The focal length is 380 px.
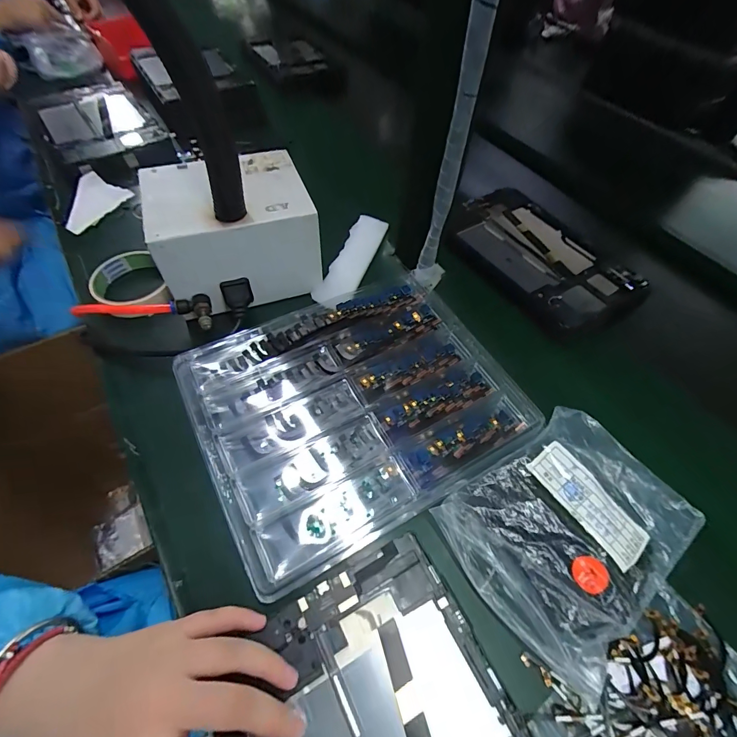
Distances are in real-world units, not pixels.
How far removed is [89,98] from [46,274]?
0.324m

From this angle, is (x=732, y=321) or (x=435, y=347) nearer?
(x=435, y=347)

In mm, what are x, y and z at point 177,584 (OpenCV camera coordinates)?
(-139, 158, 276)

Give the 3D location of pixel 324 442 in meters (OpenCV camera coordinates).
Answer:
(-0.037, 0.063, 0.321)

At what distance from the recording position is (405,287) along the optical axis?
1.380 feet

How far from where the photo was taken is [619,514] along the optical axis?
0.977ft

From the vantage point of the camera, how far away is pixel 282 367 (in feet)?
1.186

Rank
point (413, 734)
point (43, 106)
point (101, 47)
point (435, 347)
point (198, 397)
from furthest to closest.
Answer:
point (101, 47)
point (43, 106)
point (435, 347)
point (198, 397)
point (413, 734)

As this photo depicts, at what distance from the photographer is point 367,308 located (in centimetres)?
40.1

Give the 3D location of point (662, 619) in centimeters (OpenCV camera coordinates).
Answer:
(21.4, 18.3, 27.7)

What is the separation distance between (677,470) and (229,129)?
1.128 meters

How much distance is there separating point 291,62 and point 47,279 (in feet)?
2.092

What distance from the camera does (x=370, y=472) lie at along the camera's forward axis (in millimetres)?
314

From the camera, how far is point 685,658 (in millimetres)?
265

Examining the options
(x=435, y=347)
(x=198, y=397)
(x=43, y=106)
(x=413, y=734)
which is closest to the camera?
(x=413, y=734)

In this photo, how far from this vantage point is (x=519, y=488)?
12.14 inches

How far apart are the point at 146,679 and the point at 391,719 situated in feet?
0.456

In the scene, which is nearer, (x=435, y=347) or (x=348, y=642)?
(x=348, y=642)

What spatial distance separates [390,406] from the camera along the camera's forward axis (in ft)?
1.128

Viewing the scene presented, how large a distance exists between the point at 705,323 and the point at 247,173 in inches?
32.21

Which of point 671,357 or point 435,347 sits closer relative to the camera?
point 435,347

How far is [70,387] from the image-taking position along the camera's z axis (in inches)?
25.65

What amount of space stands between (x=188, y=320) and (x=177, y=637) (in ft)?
0.972
